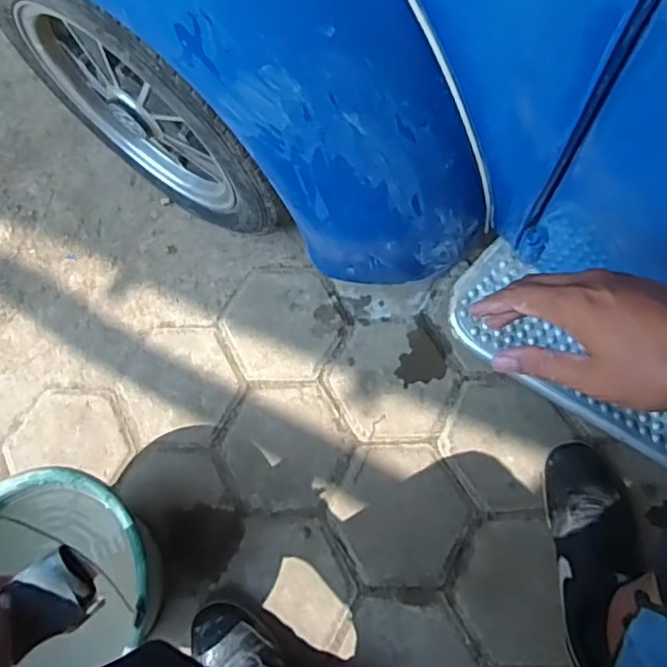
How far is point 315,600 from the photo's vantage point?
909 millimetres

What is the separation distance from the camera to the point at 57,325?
1068mm

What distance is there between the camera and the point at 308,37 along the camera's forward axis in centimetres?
52.4

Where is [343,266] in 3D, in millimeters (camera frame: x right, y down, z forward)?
(13, -98, 828)

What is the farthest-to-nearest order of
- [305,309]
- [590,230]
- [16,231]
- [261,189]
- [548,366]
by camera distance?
[16,231]
[305,309]
[261,189]
[590,230]
[548,366]

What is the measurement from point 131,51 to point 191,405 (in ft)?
1.855

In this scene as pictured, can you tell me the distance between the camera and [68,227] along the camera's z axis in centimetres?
114.6

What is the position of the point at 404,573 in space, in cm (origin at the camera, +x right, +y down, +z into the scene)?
(10.2, 34.4, 91.2)

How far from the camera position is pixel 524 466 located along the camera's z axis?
3.077ft

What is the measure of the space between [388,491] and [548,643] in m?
0.285

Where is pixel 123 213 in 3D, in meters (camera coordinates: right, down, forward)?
(-0.419, -0.242, 1.149)

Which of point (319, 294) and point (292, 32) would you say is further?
point (319, 294)

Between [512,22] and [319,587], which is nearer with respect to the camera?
[512,22]

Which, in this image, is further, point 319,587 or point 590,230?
point 319,587

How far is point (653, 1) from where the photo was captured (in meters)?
0.374

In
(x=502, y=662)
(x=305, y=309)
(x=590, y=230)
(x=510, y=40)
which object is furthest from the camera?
(x=305, y=309)

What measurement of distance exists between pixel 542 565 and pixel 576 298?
0.630 metres

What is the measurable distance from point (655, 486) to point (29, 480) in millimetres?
870

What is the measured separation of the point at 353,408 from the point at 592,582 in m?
0.397

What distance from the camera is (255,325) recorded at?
1025mm

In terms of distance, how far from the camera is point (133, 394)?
3.324 ft

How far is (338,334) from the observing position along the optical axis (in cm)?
101.4

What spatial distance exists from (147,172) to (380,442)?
25.84 inches
